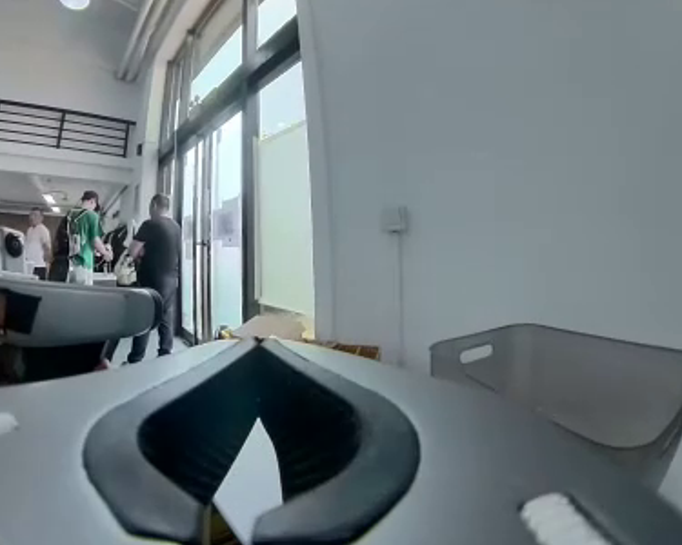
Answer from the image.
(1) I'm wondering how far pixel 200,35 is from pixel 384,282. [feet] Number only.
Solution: 14.1
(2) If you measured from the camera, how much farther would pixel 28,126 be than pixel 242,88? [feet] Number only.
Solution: 1.2
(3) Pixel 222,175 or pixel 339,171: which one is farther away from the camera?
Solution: pixel 222,175
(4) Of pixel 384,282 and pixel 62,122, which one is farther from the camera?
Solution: pixel 62,122
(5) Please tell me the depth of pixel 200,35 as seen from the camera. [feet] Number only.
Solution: 8.7
